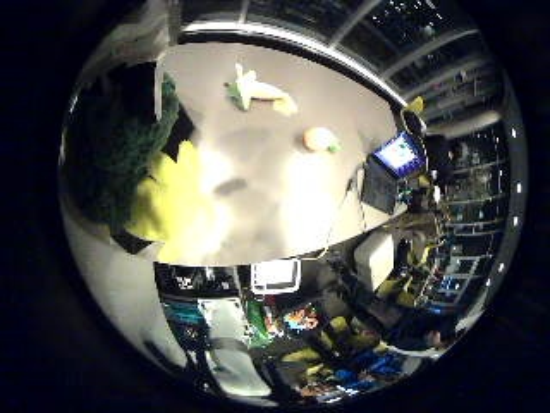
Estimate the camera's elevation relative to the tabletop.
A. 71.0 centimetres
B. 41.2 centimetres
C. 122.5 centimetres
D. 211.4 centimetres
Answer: B.
